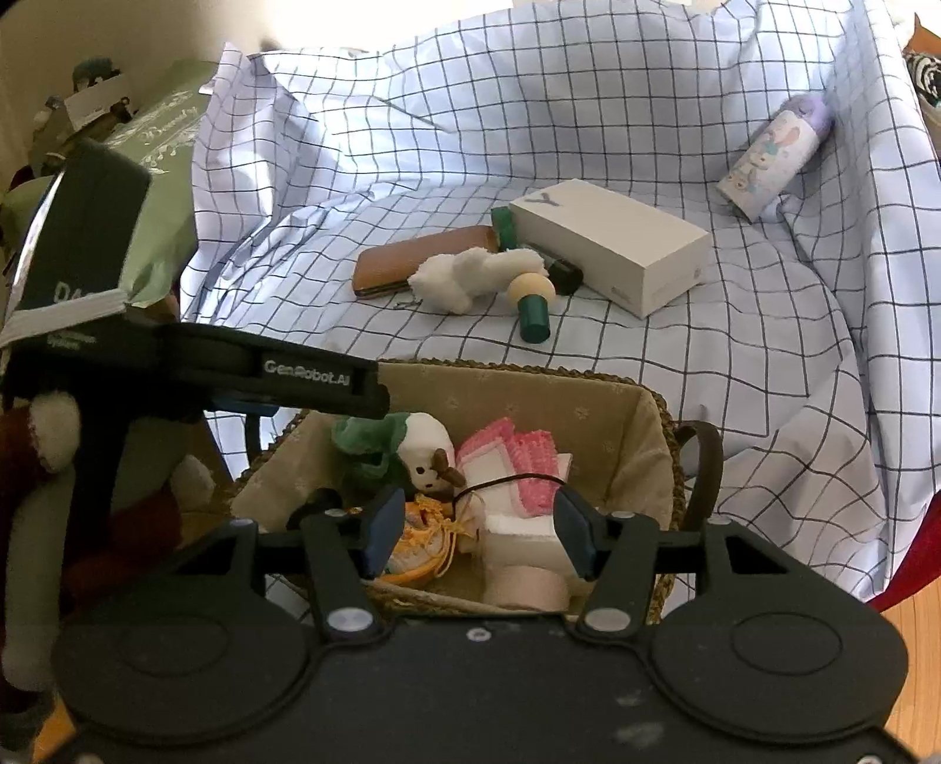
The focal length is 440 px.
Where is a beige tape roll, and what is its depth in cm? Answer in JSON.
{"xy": [514, 587], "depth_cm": 20.9}
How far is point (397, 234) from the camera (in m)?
0.51
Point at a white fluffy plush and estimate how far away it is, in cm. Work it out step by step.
Pixel: (449, 282)
Opposite edges: (420, 298), (524, 248)
Apparent size = √((524 − 420)² + (298 − 248)²) = 115 px
True size ≈ 9.6 cm
Distance from the camera = focal length × true size / apparent size = 440 × 9.6 / 115 = 36.7 cm
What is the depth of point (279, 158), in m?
0.50
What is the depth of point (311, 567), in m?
0.07
